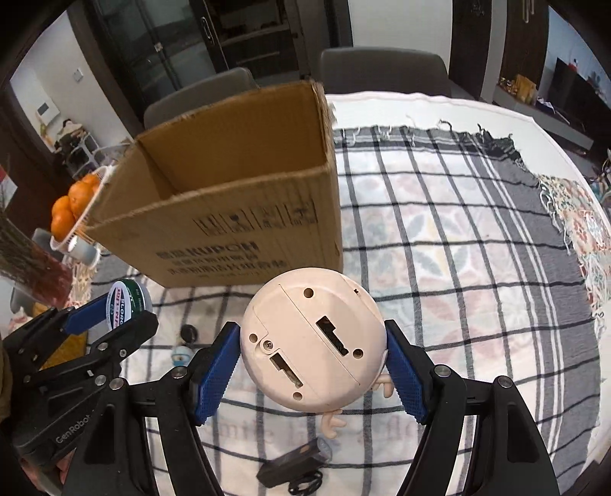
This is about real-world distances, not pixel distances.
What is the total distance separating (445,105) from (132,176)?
0.630 metres

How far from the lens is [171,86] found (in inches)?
39.47

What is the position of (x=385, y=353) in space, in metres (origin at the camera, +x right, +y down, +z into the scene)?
(0.033, 0.040, 0.094)

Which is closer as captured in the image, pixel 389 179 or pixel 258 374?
pixel 258 374

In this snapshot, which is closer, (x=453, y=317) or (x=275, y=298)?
(x=275, y=298)

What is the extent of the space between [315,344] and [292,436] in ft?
0.511

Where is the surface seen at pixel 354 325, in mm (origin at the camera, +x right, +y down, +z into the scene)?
(18, 26, 92)

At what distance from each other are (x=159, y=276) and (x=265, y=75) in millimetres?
3290

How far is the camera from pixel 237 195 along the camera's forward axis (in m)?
0.123

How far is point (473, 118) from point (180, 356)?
0.692 m

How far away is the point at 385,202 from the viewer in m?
0.282

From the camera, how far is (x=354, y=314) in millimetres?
94

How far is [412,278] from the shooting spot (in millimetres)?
231

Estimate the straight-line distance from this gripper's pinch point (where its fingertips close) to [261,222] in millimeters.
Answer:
72

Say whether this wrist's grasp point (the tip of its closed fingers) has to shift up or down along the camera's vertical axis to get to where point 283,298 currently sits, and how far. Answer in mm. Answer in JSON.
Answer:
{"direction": "up", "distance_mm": 21}

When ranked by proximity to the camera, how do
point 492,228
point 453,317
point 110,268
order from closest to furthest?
point 453,317
point 492,228
point 110,268

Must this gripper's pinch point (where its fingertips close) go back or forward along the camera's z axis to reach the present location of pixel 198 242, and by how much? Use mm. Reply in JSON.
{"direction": "forward", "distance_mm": 37}

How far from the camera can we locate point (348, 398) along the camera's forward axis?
0.292ft

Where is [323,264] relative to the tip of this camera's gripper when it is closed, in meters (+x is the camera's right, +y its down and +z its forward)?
(0.012, -0.035, 0.077)

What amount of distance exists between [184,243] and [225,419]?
0.583 feet

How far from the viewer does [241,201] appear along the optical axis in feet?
0.419

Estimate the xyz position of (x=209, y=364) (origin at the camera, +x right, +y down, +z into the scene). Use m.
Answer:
(-0.038, 0.039, 0.078)

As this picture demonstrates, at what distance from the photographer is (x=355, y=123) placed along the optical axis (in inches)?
15.00

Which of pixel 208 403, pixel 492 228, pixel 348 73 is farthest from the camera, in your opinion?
pixel 348 73

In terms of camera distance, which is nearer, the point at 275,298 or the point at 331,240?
the point at 275,298

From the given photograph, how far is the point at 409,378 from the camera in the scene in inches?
2.93

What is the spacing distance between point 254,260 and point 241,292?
2.95 inches
